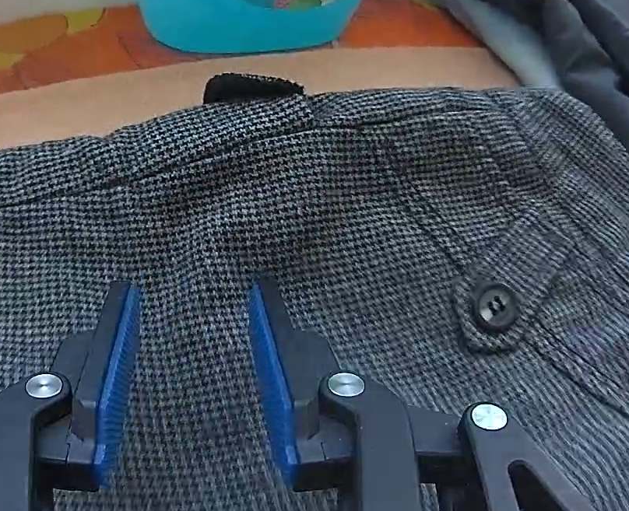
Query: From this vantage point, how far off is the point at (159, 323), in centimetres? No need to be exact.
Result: 14 centimetres.
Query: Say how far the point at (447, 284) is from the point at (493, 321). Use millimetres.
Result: 22 millimetres.
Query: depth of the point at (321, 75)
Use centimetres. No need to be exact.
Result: 26 centimetres.
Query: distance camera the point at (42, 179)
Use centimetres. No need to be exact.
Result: 14 centimetres.
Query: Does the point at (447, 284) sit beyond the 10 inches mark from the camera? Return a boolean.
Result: False
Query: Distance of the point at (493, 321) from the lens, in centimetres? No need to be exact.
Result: 16 centimetres.
